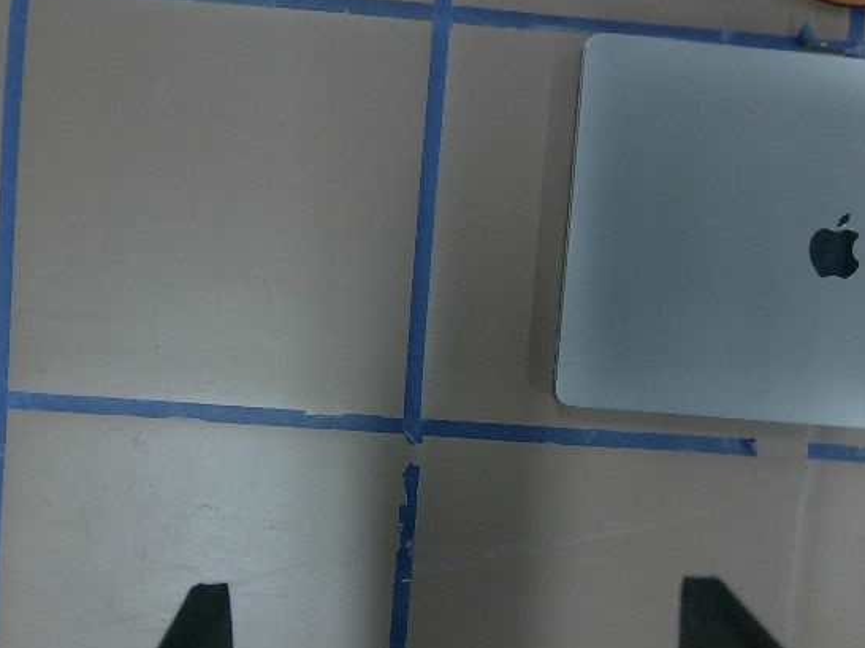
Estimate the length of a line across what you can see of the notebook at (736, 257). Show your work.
Physical span: about 21.5 cm
Opposite edges: (724, 417), (752, 49)
Apparent span = sqrt((752 - 724)^2 + (417 - 49)^2) = 369 px
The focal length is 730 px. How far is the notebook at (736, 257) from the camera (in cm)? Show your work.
Depth = focal length * physical span / apparent span = 730 * 21.5 / 369 = 42.5 cm
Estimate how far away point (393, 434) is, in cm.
43.3
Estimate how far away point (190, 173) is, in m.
0.423
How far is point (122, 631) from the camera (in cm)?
43.2
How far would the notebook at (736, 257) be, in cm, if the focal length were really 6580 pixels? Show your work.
Depth = focal length * physical span / apparent span = 6580 * 21.5 / 369 = 383.4 cm
